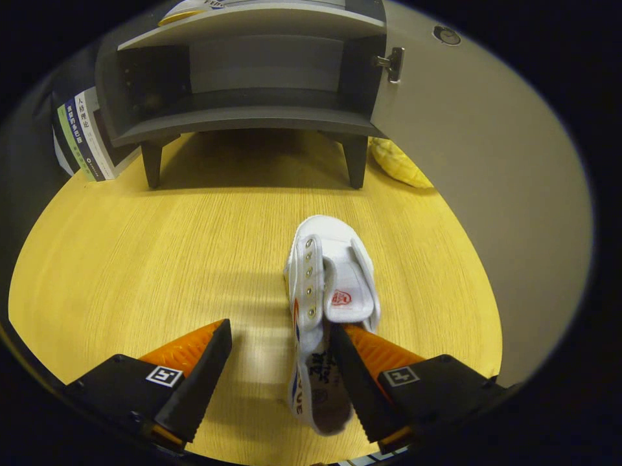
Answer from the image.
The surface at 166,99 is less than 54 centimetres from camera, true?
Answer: yep
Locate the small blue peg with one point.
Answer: no small blue peg in this image
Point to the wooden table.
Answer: 137,259
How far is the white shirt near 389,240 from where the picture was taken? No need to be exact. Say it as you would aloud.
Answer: no white shirt in this image
